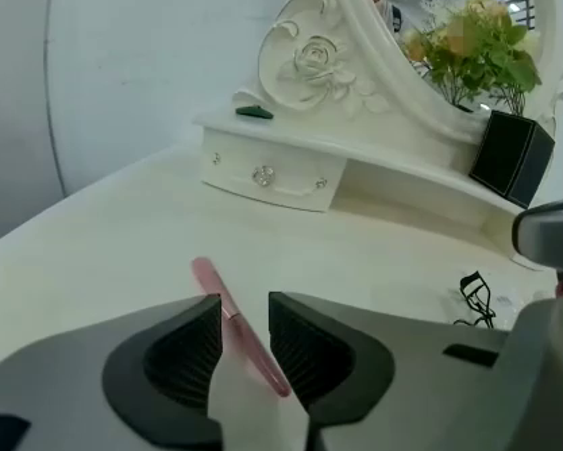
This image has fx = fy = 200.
Find the real distance, not the image one, between the spot at <363, 30> and the spot at <288, 35>. (in centimeters) 10.9 centimetres
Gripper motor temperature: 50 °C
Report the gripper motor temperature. 50 °C
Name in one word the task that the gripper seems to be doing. Grasping
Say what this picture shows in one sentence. A gripper with black fingertips is held over a pink stick-like object on a white dressing table with a carved mirror frame, a small drawer and a dark planter of flowers.
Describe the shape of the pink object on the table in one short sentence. It is long, slim and straight with a rounded end.
how far is it the spot at <386, 207> to the slim pink makeup pencil @ <235, 323>
(in centimeters) 29.6 centimetres
